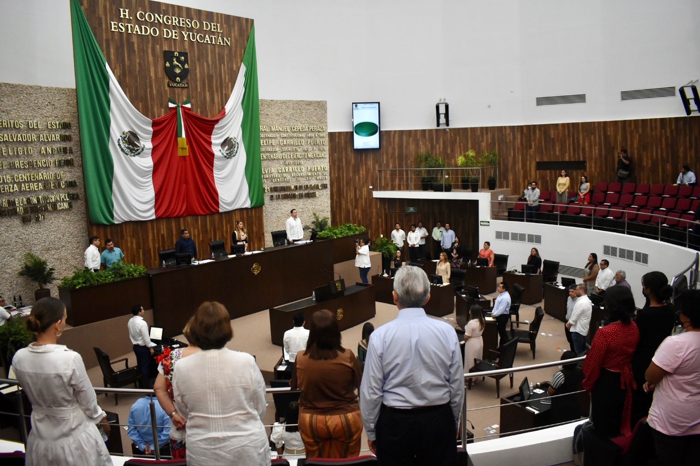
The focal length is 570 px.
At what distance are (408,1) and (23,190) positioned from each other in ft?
43.1

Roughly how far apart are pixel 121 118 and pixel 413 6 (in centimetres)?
1074

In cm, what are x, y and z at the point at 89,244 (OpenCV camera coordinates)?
(-567, 24, 1230)

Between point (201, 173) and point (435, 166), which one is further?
point (435, 166)

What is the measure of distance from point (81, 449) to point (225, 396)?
989mm

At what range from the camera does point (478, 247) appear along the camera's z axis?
18.8m

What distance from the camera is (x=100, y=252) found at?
40.0 ft

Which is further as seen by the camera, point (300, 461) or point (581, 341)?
point (581, 341)

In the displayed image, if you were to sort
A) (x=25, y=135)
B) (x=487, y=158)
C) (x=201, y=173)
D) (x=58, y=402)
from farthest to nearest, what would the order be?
(x=487, y=158) → (x=201, y=173) → (x=25, y=135) → (x=58, y=402)

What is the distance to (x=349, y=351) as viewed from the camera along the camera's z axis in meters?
3.27

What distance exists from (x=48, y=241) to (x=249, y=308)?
4358 mm

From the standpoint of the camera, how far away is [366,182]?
19047mm

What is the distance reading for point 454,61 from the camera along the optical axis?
732 inches

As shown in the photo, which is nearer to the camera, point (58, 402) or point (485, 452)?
point (58, 402)

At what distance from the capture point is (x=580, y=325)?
9102mm

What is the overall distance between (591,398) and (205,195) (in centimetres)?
1177

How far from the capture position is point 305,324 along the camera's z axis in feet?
35.2

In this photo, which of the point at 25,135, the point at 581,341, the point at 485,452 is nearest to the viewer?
the point at 485,452

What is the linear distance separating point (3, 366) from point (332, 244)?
8.06 meters

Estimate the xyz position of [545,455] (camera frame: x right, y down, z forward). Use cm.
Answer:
(140, 160, 405)

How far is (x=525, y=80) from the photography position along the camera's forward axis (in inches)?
695

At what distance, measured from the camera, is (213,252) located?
12.3m

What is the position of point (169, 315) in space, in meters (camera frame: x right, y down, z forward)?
(-3.57, 1.64, 11.23)
